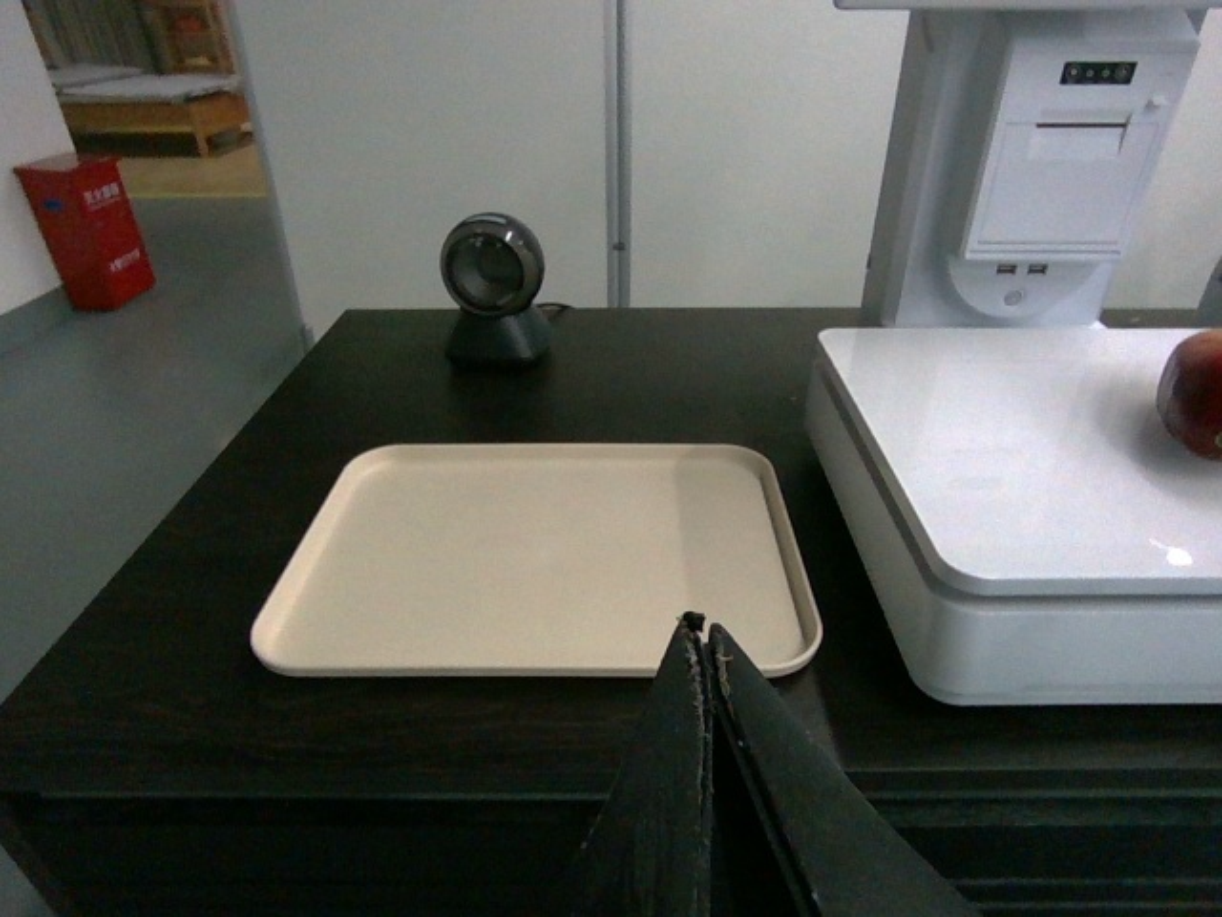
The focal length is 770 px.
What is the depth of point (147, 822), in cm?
35.5
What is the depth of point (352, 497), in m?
0.526
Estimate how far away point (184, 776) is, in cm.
34.8
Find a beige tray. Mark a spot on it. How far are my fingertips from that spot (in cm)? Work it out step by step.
Where the fingertips would meet: at (698, 648), depth ≈ 10.0 cm
Beige tray: at (447, 558), depth ≈ 47.3 cm
Forward = object depth − fingertip depth = 47.3 − 10.0 = 37.3 cm
Right of the fingertips ≈ -12.2 cm
Down from the fingertips ≈ 2.9 cm
Straight-line distance = √(forward² + right² + down²) = √(37.3² + (-12.2)² + 2.9²) = 39.4 cm
